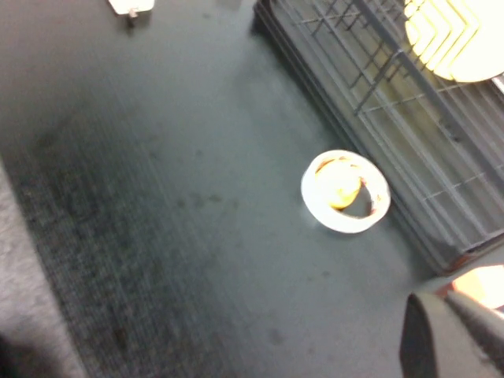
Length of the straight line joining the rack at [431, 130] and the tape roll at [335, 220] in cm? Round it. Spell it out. twenty-one centimetres
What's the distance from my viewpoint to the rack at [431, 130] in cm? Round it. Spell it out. sixty centimetres
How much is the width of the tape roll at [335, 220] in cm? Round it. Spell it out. nine centimetres
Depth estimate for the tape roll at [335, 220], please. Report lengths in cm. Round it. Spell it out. forty-nine centimetres
